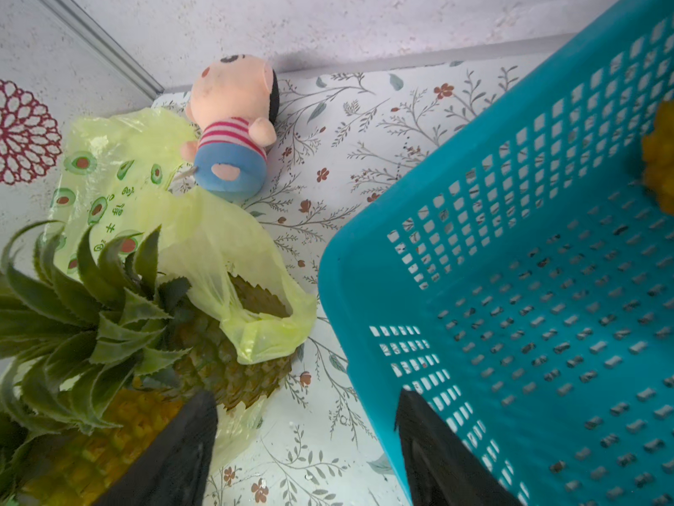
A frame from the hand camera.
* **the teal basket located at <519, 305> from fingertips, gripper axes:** right 5.9 inches / down 1.5 inches / forward 4.0 inches
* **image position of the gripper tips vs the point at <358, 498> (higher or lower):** higher
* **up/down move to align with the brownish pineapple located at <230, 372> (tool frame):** down 2.8 inches
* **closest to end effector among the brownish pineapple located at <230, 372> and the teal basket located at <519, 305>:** brownish pineapple
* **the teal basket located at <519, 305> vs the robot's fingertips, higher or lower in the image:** higher
